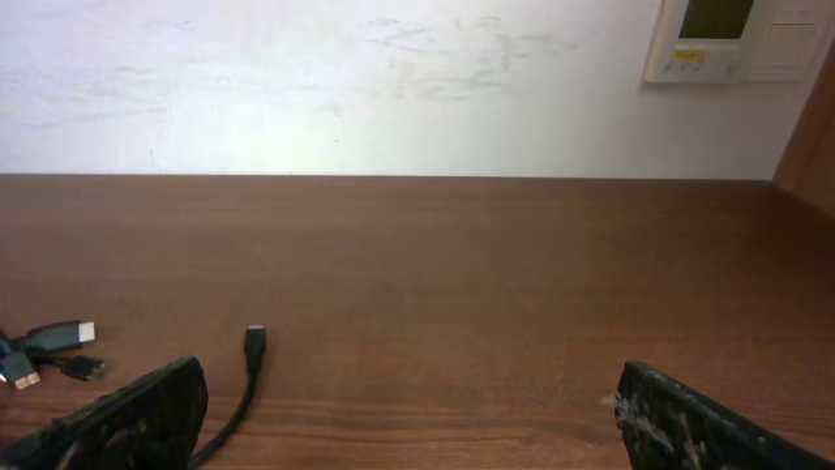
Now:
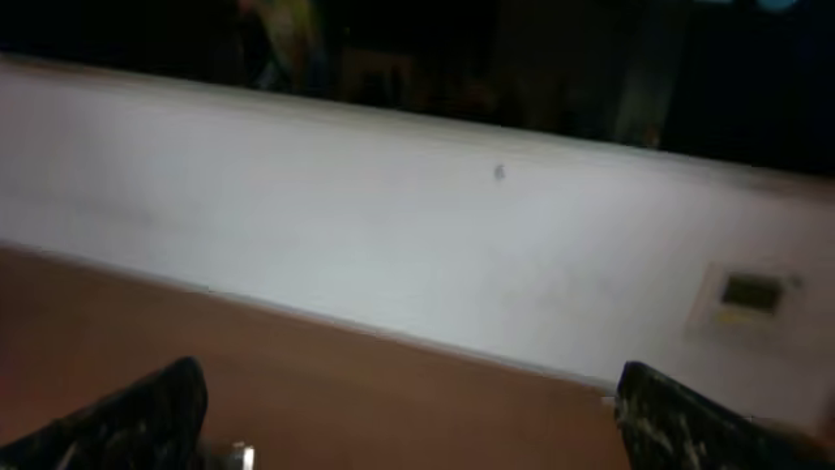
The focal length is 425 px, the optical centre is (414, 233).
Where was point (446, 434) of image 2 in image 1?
[377, 252]
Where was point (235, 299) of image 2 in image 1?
[71, 173]
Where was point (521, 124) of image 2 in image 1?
out of view
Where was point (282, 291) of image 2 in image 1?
[133, 147]
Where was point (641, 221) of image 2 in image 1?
out of view
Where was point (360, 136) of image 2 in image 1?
out of view
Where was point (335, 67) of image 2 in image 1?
out of view
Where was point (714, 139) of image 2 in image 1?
out of view
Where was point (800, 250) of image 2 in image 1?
out of view
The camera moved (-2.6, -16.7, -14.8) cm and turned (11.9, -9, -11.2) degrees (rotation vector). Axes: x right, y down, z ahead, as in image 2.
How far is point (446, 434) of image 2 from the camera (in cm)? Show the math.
Match in image 1: (377, 252)
Lens distortion: small
Without the rotation = (377, 252) rotated by (-11.9, 9, 11.2) degrees = (432, 341)
Disparity in y = 341 - 434 = -93 px
Pixels from centre = 341 - 233 = 108 px
Depth = (focal length · move down - pixels from centre · move ahead) / disparity = (425 · (-16.7) - 108 · (-14.8)) / (-93) = (-7097.5 - (-1598.4)) / (-93) = -5499.1 / (-93) = 59.1 cm
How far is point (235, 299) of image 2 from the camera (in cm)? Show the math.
Match in image 1: (71, 173)
Lens distortion: small
Without the rotation = (71, 173) rotated by (-11.9, 9, 11.2) degrees = (182, 211)
Disparity in y = 211 - 299 = -88 px
Pixels from centre = 211 - 233 = -22 px
Depth = (focal length · move down - pixels from centre · move ahead) / disparity = (425 · (-16.7) - (-22) · (-14.8)) / (-88) = (-7097.5 - 325.6) / (-88) = -7423.1 / (-88) = 84.4 cm
